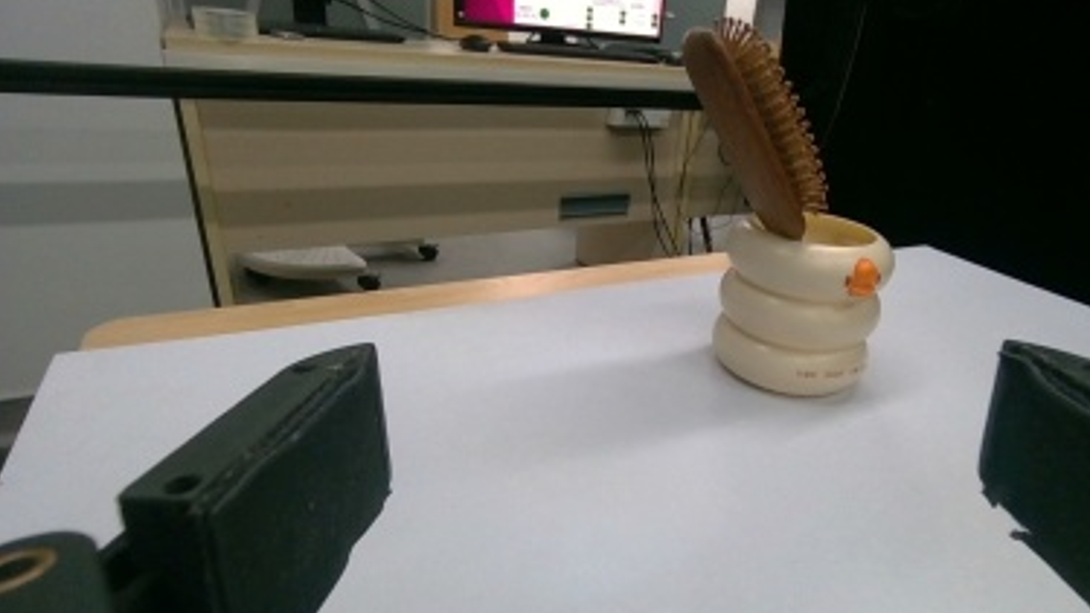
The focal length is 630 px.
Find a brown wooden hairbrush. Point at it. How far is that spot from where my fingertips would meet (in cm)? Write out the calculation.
Where the fingertips would meet: pixel (668, 370), depth ~ 11.4 cm
Brown wooden hairbrush: pixel (748, 100), depth ~ 32.3 cm
Forward = object depth - fingertip depth = 32.3 - 11.4 = 20.9 cm
Right of the fingertips ~ 5.9 cm
Down from the fingertips ~ -12.5 cm
Total distance = sqrt(forward**2 + right**2 + down**2) = sqrt(20.9**2 + 5.9**2 + (-12.5)**2) = 25.1 cm
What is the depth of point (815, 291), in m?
0.36
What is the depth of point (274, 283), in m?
1.91
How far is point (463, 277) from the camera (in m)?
2.14
